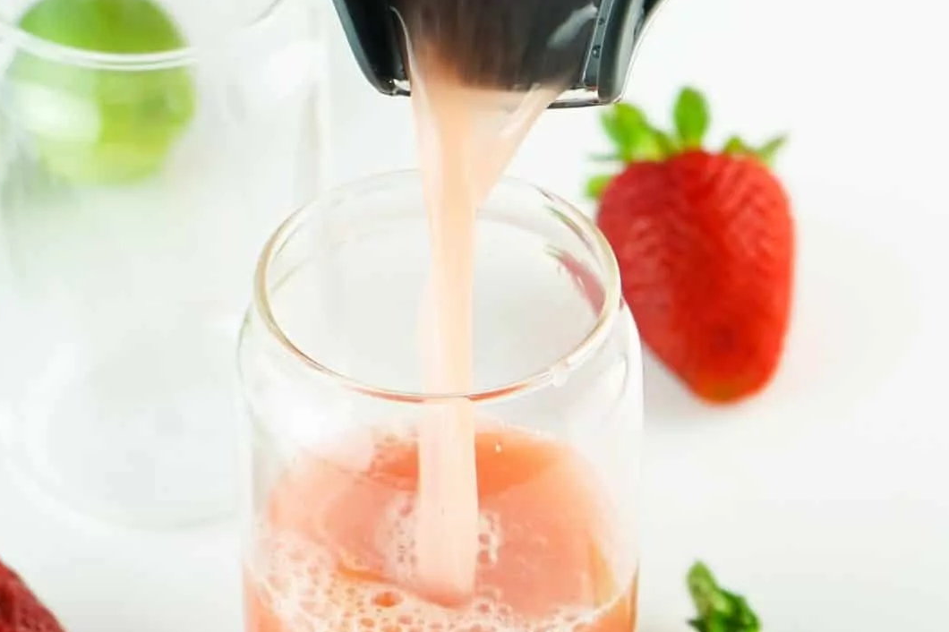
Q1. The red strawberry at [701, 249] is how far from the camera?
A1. 67.6 cm.

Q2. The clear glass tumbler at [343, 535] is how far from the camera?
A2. 55.1 cm.

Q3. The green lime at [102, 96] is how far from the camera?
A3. 63.4 cm.

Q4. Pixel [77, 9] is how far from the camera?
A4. 68.4 cm.

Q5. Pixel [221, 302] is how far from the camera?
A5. 68.9 cm.

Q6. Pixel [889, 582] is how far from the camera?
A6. 61.9 cm.

